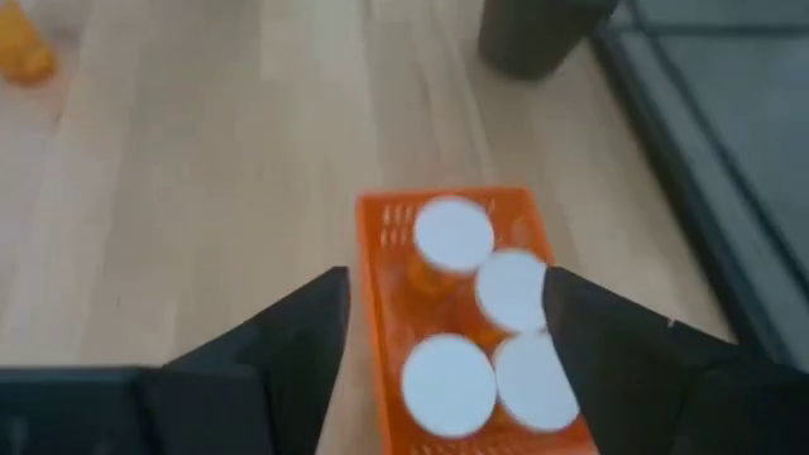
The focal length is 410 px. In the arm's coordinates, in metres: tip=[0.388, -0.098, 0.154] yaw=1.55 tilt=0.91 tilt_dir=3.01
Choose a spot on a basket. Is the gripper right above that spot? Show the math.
Basket: pixel (386, 209)
Where the gripper would land: (397, 370)
Gap right in the image ≈ -0.006 m
Gap up in the image ≈ 0.099 m
Image right, in the arm's axes = (cos(yaw), sin(yaw)) = (cos(1.55), sin(1.55)) = (0.021, 1.000)
Image up, in the arm's axes = (-sin(yaw), cos(yaw)) = (-1.000, 0.021)
Move = gap right · image right + gap up · image up = -0.006 · (0.021, 1.000) + 0.099 · (-1.000, 0.021) = (-0.099, -0.004) m
Goal = tip + move = (0.388, -0.098) + (-0.099, -0.004) = (0.289, -0.102) m
Distance to move = √((-0.099)² + (-0.004)²) = 0.099 m
Lined up (within 0.02 m)? 0.099 ≥ 0.02, so no
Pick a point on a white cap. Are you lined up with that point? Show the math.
White cap: pixel (448, 373)
Where the gripper would land: (397, 370)
Gap right in the image ≈ 0.023 m
Gap up in the image ≈ -0.002 m
Image right, in the arm's axes = (cos(yaw), sin(yaw)) = (cos(1.55), sin(1.55)) = (0.021, 1.000)
Image up, in the arm's axes = (-sin(yaw), cos(yaw)) = (-1.000, 0.021)
Move = gap right · image right + gap up · image up = 0.023 · (0.021, 1.000) + (-0.002) · (-1.000, 0.021) = (0.002, 0.023) m
Goal = tip + move = (0.388, -0.098) + (0.002, 0.023) = (0.390, -0.075) m
Distance to move = √(0.002² + 0.023²) = 0.023 m
Lined up (within 0.02 m)? 0.023 ≥ 0.02, so no
